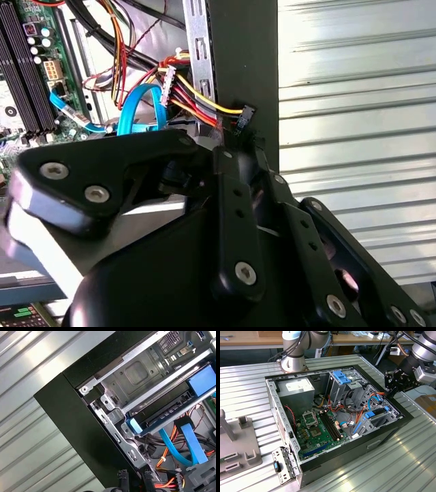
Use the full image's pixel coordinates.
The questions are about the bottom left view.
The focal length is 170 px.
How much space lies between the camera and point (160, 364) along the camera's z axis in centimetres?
32.1

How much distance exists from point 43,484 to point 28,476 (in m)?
0.036

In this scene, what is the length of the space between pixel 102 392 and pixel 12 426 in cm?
28.0

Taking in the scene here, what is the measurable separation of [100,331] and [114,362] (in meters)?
0.196

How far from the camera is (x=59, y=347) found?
1.106 ft

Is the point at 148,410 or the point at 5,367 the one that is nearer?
the point at 148,410

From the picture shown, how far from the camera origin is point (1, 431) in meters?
0.367

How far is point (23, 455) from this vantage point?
1.216 ft

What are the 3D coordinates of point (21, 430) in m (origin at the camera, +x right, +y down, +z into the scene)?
(-0.177, 0.039, 0.364)

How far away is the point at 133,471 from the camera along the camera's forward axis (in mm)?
170

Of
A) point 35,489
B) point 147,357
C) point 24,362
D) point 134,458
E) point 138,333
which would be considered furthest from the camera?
point 35,489

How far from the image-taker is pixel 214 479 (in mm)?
331

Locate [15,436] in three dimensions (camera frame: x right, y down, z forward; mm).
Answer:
(-191, 53, 367)

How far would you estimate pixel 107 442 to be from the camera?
0.168m

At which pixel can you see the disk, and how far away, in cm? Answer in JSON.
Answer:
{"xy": [168, 413], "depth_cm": 18.2}

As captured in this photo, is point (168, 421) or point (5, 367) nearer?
point (168, 421)

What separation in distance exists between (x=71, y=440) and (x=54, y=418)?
27 millimetres

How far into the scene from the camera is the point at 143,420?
0.599 ft
